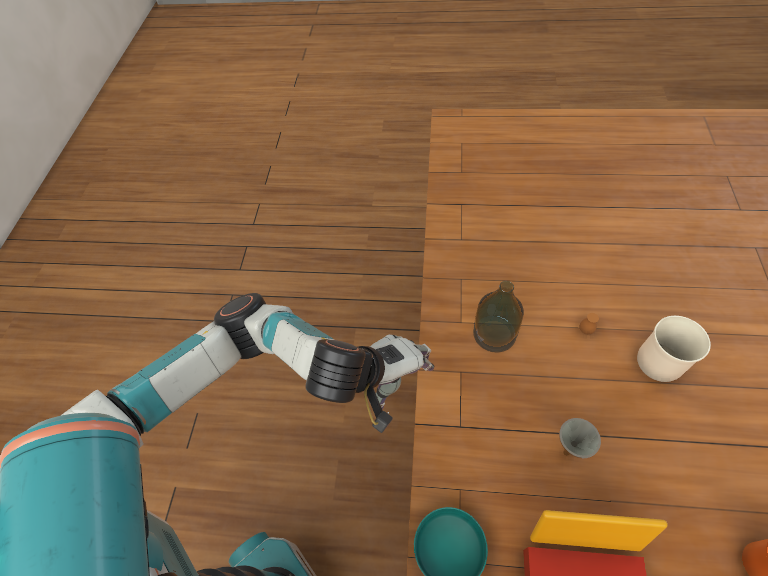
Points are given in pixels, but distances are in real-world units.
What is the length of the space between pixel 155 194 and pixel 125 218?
0.20 meters

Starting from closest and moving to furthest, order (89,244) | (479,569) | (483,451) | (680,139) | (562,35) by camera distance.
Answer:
(479,569), (483,451), (680,139), (89,244), (562,35)

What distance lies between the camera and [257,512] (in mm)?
1771

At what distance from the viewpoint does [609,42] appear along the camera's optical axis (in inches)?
124.13

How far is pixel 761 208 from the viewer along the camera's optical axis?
1.36m

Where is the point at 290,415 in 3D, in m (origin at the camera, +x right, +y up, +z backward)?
(-0.368, -0.502, -1.958)

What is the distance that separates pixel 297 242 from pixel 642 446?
70.15 inches

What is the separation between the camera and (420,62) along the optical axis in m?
3.17

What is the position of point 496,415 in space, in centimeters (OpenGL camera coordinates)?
(24.8, -28.1, -109.7)

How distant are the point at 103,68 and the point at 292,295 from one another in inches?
89.50

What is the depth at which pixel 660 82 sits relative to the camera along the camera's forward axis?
2.91 meters

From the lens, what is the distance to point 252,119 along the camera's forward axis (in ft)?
9.75

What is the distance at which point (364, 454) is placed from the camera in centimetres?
185.7

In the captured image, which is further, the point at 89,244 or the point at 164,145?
the point at 164,145

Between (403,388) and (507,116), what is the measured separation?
1078mm

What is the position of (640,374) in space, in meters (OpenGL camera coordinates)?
(0.580, -0.196, -1.126)

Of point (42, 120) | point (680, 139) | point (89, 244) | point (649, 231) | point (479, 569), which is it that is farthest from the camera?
point (42, 120)

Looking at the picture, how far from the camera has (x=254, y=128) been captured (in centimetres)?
292.5

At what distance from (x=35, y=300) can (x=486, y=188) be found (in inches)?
85.23

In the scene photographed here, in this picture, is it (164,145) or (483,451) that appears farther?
(164,145)

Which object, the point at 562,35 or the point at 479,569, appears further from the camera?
the point at 562,35

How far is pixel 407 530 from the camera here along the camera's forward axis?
1708mm

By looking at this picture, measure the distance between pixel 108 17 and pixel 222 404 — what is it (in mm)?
2849
